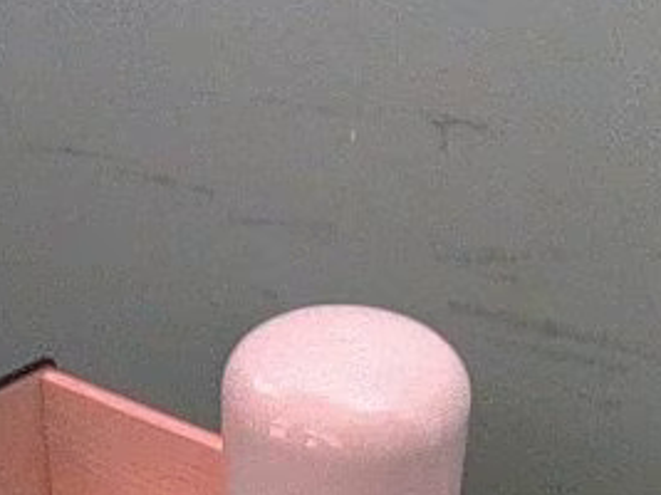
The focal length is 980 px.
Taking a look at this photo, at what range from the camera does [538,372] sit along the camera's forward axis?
1.029ft

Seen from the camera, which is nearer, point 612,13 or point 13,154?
point 612,13

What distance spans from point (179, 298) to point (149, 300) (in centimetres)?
1.8

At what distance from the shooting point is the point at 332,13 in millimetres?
317

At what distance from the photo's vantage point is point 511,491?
0.333m

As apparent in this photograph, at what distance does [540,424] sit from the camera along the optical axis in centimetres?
31.9

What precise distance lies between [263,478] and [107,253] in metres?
0.304

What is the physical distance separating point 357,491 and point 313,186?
229mm

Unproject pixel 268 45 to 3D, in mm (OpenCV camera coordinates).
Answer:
(-21, -68, 334)

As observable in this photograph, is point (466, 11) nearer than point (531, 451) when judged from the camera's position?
Yes

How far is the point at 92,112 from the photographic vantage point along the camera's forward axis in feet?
1.285

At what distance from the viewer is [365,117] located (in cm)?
32.1

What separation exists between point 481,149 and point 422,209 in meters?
0.030

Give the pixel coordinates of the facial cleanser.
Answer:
(340,456)

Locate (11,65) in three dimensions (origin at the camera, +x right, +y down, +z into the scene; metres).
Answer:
(-0.135, -0.077, 0.412)

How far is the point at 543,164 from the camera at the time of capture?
29.3 cm

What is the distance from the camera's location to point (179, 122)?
0.368 meters

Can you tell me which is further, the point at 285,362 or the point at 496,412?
the point at 496,412
